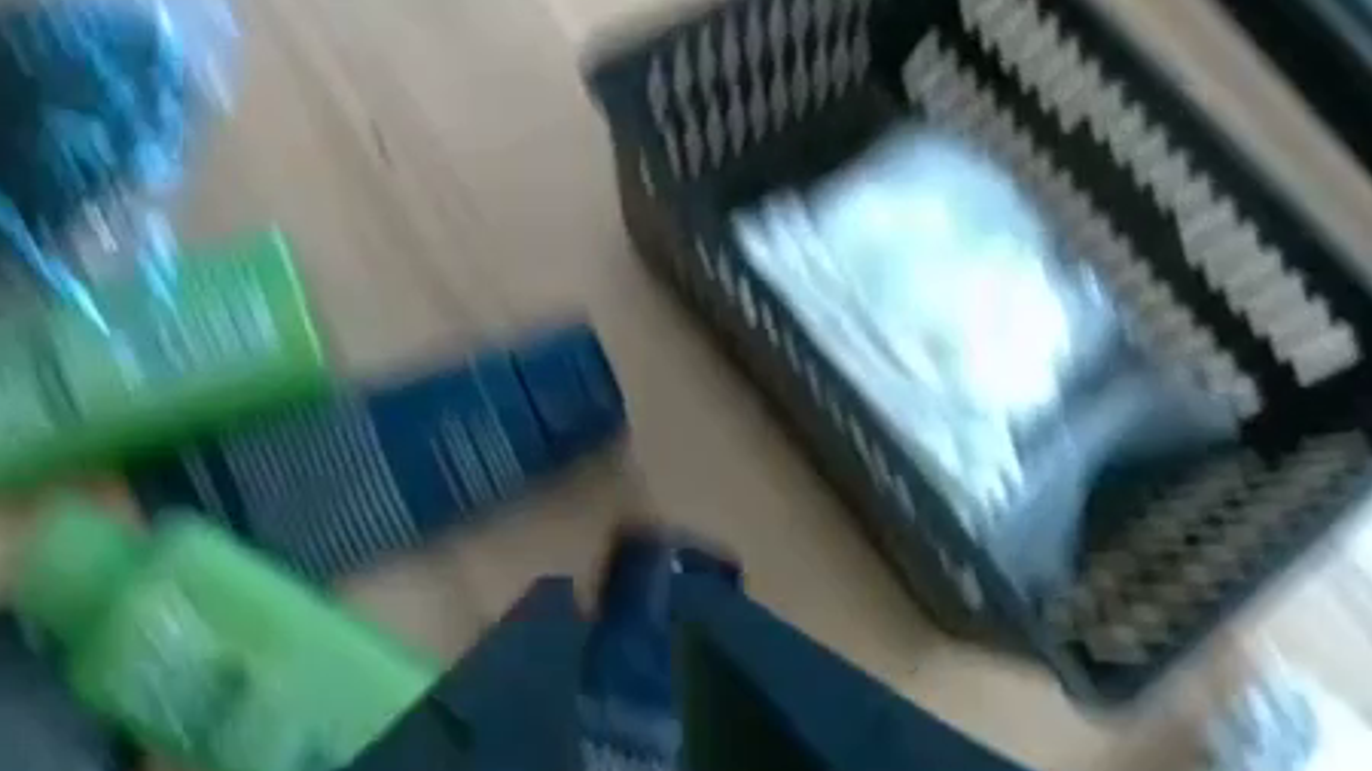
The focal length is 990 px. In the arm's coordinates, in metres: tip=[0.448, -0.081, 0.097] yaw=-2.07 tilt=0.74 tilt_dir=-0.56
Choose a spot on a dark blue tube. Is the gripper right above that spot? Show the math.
Dark blue tube: pixel (623, 714)
Spot straight below the gripper: (570, 707)
Gap right in the image ≈ 0.009 m
Gap up in the image ≈ -0.003 m
Image right, in the arm's axes = (cos(yaw), sin(yaw)) = (cos(-2.07), sin(-2.07)) = (-0.479, -0.878)
Image up, in the arm's axes = (-sin(yaw), cos(yaw)) = (0.878, -0.479)
Move = gap right × image right + gap up × image up = 0.009 × (-0.479, -0.878) + (-0.003) × (0.878, -0.479) = (-0.007, -0.006) m
Target = tip + move = (0.448, -0.081) + (-0.007, -0.006) = (0.441, -0.087) m
Length of the move = √((-0.007)² + (-0.006)²) = 0.009 m
Lined up (within 0.02 m)? 0.009 < 0.02, so yes
